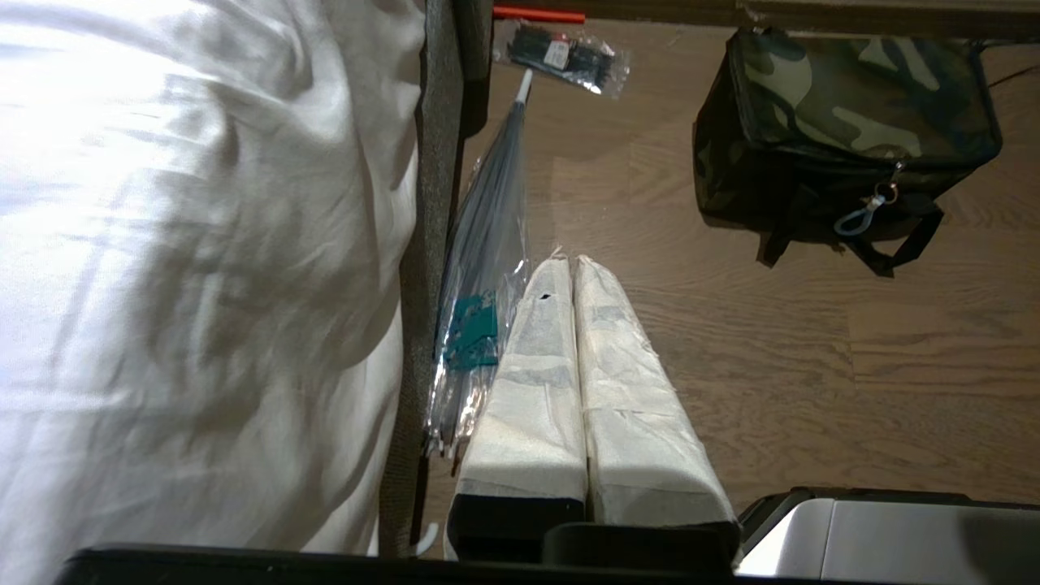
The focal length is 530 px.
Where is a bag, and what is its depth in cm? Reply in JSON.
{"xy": [847, 123], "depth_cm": 64.1}
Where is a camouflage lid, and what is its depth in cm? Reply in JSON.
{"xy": [875, 98], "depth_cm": 65.0}
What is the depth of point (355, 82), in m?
0.314
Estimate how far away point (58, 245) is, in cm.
16.5
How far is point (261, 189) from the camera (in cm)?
22.3
